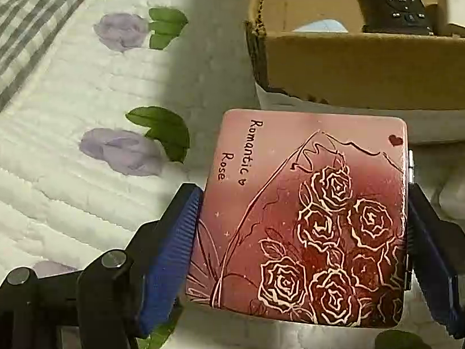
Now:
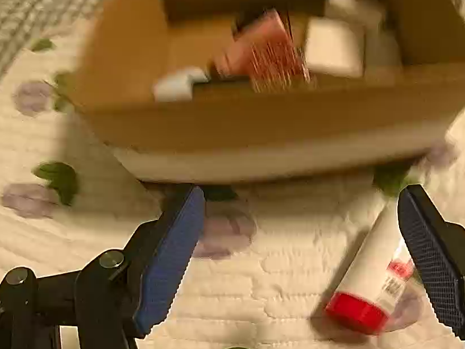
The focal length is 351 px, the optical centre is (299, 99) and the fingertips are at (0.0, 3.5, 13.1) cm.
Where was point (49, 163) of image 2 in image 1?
[147, 107]
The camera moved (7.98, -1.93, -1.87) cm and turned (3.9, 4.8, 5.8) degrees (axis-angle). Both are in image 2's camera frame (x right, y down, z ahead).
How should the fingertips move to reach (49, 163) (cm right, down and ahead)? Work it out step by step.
Match in image 1: (147, 107)
Lens distortion: too large to triangulate
Depth ≈ 21.4 cm
Right of the camera ≈ -19.0 cm
Down from the camera ≈ 4.9 cm
Offset = (right, down, depth) - fingertips = (-19.0, 4.9, 21.4) - (0.0, 3.5, 13.1) = (-19.0, 1.4, 8.3) cm
Between the fingers? no
